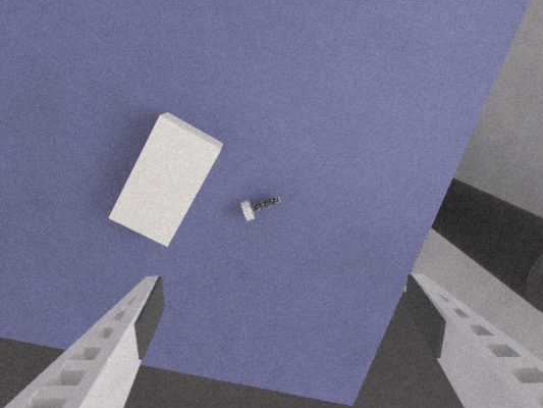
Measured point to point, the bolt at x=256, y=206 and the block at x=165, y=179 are 8.8 cm apart.
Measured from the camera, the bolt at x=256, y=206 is 35.1 cm away.
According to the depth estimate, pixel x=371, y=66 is 33.1 cm from the camera.
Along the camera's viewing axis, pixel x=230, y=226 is 36.9 cm out.
